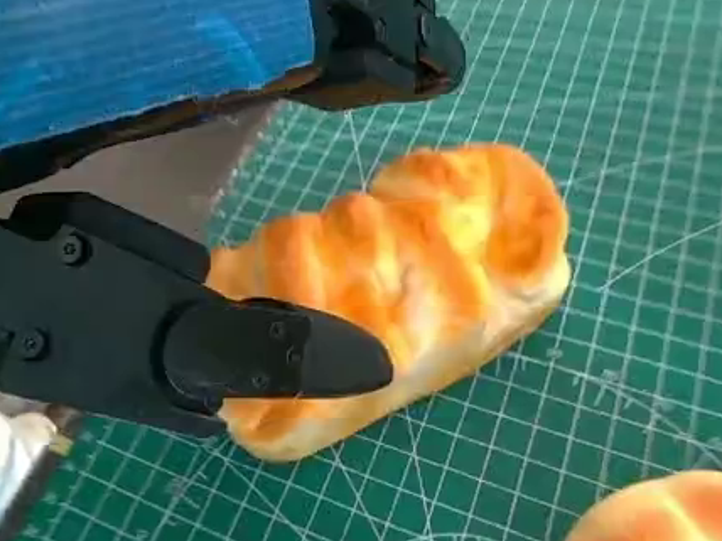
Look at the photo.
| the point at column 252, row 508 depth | 0.178 m |
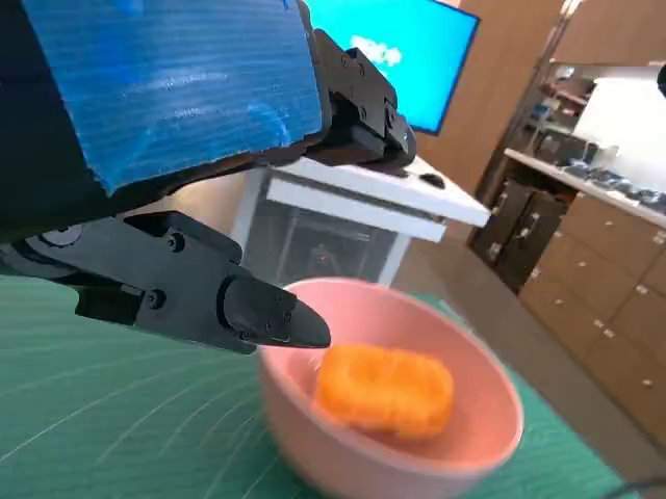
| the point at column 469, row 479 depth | 0.225 m |
